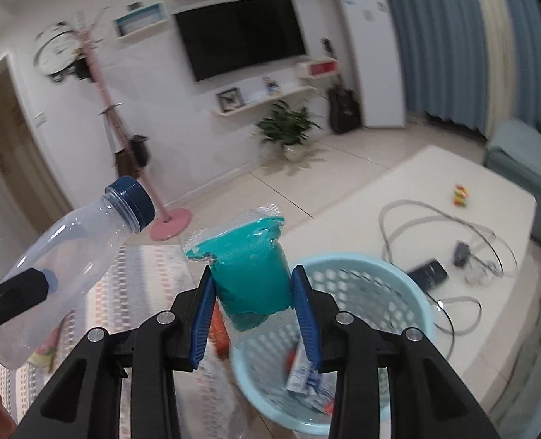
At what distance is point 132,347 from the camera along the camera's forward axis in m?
0.061

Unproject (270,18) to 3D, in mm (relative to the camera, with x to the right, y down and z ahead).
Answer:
(32, -1677, 1466)

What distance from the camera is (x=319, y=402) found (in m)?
0.313

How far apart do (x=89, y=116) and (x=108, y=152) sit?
33.3 cm

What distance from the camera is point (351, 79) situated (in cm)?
216.6

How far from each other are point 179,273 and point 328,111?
7.786 feet

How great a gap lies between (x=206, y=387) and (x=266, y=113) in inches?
81.26

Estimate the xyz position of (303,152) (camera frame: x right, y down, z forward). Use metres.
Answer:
(0.288, -0.576, 1.989)

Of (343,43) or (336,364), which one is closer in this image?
(336,364)

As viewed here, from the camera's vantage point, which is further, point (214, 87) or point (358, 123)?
point (358, 123)

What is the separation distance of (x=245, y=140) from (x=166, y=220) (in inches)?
37.38

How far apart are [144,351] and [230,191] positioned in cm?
192.6

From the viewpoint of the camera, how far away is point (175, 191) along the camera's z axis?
1893 millimetres

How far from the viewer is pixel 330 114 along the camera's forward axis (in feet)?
7.415

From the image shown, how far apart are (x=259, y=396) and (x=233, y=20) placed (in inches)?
82.81

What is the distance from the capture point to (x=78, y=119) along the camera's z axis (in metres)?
1.209

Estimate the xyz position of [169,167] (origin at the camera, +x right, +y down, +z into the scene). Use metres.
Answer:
(-0.807, -0.422, 1.769)

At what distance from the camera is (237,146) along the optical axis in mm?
1970

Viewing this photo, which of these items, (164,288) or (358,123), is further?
(358,123)

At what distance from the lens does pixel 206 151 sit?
1862 mm

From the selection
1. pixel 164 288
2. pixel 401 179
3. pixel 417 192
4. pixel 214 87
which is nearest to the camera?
pixel 164 288

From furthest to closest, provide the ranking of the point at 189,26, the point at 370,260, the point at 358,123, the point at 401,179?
the point at 358,123, the point at 189,26, the point at 401,179, the point at 370,260

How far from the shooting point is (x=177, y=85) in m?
1.490
